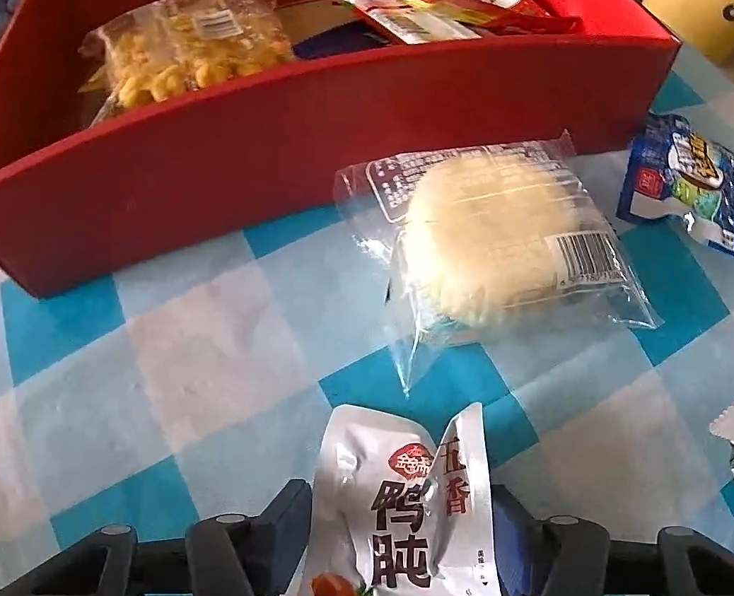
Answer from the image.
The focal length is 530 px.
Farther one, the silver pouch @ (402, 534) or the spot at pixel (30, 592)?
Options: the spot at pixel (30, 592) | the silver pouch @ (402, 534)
the silver pouch @ (402, 534)
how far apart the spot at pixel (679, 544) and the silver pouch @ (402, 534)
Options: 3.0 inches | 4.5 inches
3.0 inches
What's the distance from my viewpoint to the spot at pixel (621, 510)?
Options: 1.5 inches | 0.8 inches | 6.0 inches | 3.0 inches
6.0 inches
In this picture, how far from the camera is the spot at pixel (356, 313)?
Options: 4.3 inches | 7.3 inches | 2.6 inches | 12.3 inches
7.3 inches
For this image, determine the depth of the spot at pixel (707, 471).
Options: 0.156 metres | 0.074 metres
0.156 metres
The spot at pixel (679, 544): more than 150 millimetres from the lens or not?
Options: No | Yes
No
